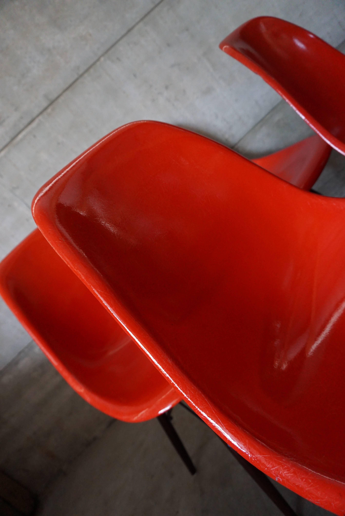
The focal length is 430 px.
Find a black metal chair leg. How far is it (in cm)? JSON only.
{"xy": [175, 440], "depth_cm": 155.1}
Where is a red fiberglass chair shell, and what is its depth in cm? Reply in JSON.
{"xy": [298, 161], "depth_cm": 150.9}
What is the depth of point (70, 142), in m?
1.669
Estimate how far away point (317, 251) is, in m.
1.090
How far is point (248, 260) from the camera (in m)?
1.094
